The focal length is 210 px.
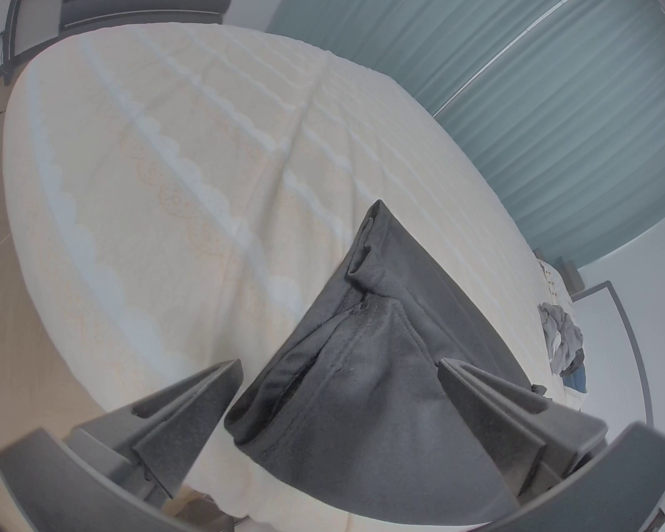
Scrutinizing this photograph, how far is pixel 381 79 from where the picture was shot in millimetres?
721

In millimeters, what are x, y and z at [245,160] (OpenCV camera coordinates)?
(-67, -81, 148)

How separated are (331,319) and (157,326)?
0.095 metres

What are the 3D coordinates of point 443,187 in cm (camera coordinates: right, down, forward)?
(23.0, -16.3, 39.9)

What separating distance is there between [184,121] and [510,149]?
172.8 centimetres

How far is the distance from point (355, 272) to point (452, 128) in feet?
5.242

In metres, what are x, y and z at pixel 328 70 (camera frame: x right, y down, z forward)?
(-0.011, -0.441, 0.379)

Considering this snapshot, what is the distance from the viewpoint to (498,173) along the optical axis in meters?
1.183

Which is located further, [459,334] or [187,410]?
[459,334]

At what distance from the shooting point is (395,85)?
2.778ft

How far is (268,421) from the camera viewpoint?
0.285 feet

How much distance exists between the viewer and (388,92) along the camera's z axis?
610mm

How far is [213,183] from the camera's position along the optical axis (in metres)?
0.126

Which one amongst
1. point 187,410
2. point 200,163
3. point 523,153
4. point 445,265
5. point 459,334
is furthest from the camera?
point 523,153

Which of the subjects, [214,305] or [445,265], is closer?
[214,305]

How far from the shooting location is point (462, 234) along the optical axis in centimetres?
34.1

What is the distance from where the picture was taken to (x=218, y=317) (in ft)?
0.324

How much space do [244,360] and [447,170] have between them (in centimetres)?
60.0

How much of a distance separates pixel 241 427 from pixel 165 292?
73mm

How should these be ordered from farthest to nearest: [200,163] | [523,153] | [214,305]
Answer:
[523,153] > [200,163] > [214,305]

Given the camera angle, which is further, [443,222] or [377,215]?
[443,222]

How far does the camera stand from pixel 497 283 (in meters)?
0.351
